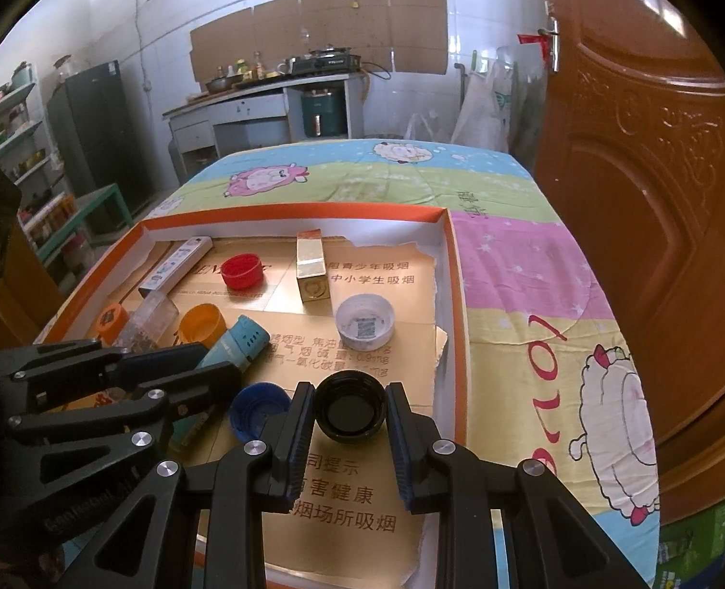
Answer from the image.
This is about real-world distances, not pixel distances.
dist pixel (156,106) to pixel (152,343):
2816 mm
camera range to pixel (156,106):
1708 mm
sensor-to-pixel (152,343) distance:
157 mm
distance between pixel (517,364) and pixel (188,229):
290 mm
measured depth of pixel (188,229):
245 mm
